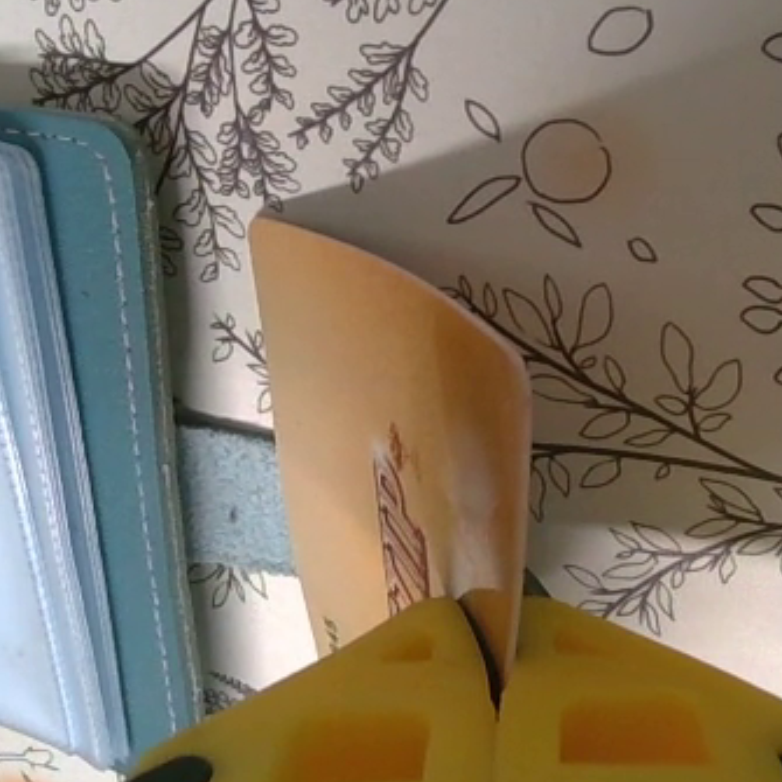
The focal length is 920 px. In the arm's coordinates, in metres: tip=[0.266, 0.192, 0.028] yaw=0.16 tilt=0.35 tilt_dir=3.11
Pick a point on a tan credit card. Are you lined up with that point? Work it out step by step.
Tan credit card: at (395, 416)
Spot straight below the gripper: (546, 535)
Error right in the picture ≈ -0.014 m
Error up in the picture ≈ 0.019 m
Picture right, in the arm's axes = (cos(yaw), sin(yaw)) = (cos(0.16), sin(0.16)) = (0.987, 0.159)
Picture up, in the arm's axes = (-sin(yaw), cos(yaw)) = (-0.159, 0.987)
Move = error right × picture right + error up × picture up = -0.014 × (0.987, 0.159) + 0.019 × (-0.159, 0.987) = (-0.017, 0.017) m
Goal = tip + move = (0.266, 0.192) + (-0.017, 0.017) = (0.249, 0.209) m
Distance to move = √((-0.017)² + 0.017²) = 0.024 m
Lined up (within 0.02 m)? 0.024 ≥ 0.02, so no
